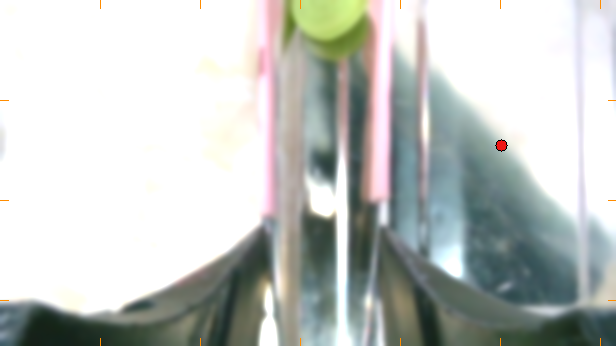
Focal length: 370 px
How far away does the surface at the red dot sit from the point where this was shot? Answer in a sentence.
That's 20.1 cm.
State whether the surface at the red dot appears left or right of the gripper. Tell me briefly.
Should be right.
